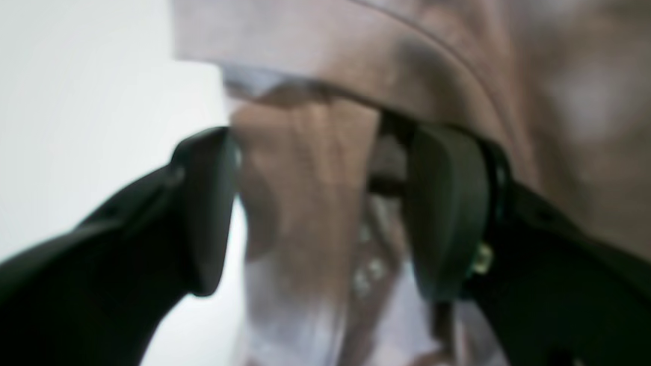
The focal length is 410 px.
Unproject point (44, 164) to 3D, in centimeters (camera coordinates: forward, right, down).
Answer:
(19.3, -13.4, -0.9)

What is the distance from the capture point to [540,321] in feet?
0.244

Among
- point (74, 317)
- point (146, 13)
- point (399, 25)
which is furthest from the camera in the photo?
point (146, 13)

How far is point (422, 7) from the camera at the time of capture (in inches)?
4.29

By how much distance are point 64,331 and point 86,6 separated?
162mm

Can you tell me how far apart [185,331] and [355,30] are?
16.0cm

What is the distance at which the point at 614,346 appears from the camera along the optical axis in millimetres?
60

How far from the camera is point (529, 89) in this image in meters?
0.114

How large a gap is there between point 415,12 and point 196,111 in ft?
0.335

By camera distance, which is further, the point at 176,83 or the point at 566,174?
the point at 176,83

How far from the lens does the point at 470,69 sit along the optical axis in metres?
0.112

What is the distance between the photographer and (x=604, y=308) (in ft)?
0.201

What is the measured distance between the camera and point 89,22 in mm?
174

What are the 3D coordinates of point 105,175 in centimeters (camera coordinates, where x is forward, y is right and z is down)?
(18.6, -10.1, -0.3)

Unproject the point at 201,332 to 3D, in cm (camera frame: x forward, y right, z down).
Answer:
(19.3, -5.9, 7.0)

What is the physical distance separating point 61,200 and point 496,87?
0.196m

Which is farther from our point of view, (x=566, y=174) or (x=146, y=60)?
(x=146, y=60)

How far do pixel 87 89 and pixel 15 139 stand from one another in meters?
0.051

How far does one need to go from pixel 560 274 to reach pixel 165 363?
19.2 cm

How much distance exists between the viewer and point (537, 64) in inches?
4.43

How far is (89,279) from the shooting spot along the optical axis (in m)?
0.064

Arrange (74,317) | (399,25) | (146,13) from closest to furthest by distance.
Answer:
1. (74,317)
2. (399,25)
3. (146,13)
